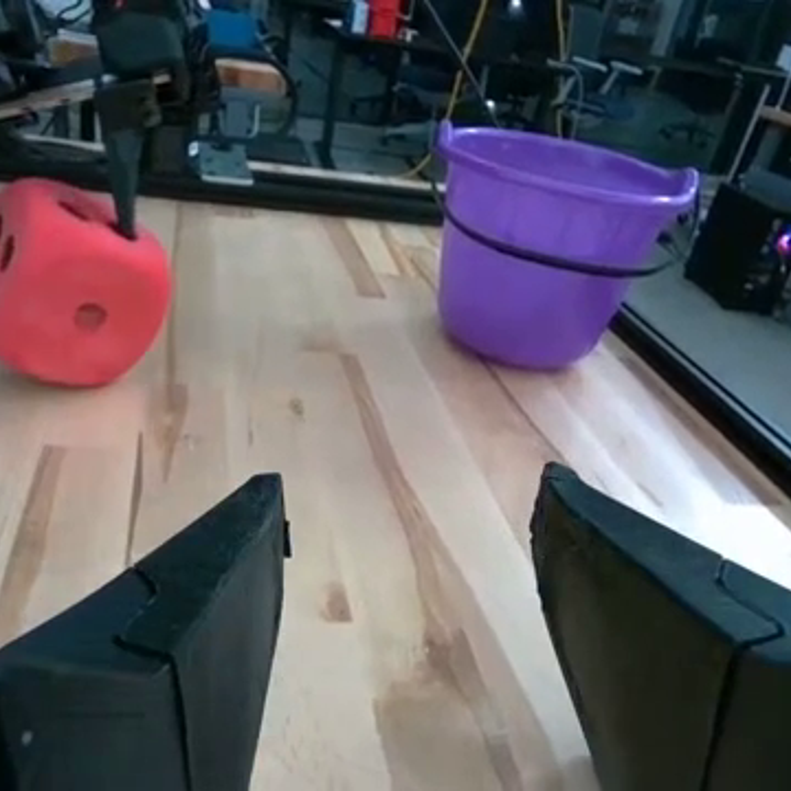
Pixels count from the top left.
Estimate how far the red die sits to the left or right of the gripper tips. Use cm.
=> left by 15.1
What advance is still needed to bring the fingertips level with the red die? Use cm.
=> 24.7
